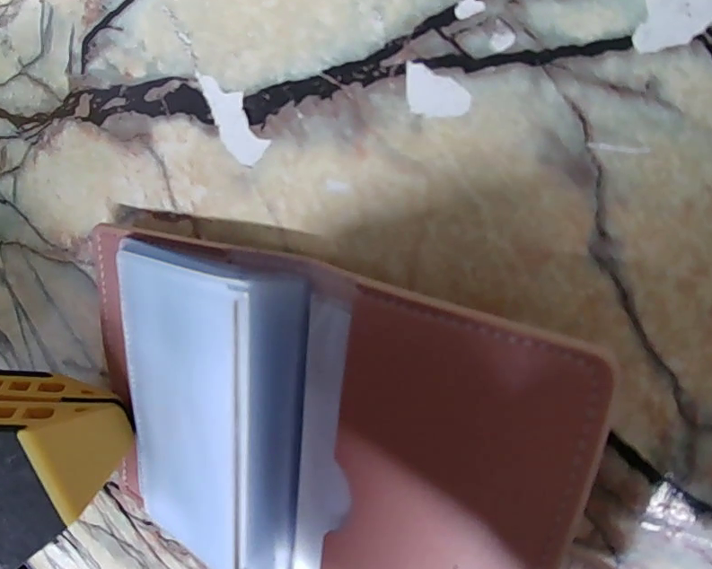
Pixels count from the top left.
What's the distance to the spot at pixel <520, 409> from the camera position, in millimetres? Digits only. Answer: 101
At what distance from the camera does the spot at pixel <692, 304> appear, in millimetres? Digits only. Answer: 98
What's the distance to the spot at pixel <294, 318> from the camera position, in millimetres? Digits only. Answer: 138
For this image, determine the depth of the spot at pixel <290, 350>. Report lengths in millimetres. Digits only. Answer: 139
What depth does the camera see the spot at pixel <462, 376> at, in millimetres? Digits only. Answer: 109
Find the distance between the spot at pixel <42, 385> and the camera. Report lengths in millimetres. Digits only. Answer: 187
